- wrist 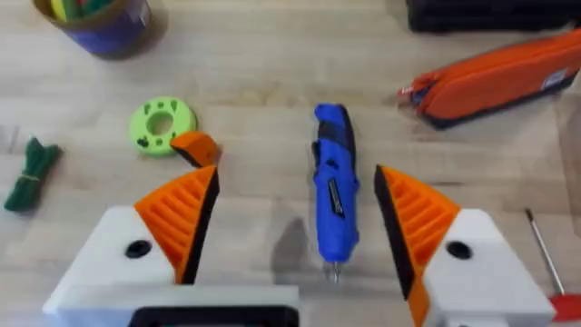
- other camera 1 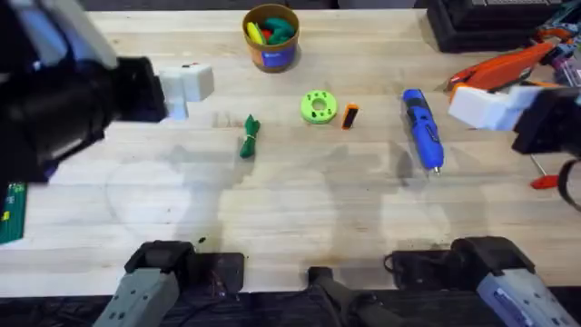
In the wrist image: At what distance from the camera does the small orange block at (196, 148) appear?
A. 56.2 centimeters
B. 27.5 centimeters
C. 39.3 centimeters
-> C
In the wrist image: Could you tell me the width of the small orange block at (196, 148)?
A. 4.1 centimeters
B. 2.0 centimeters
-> A
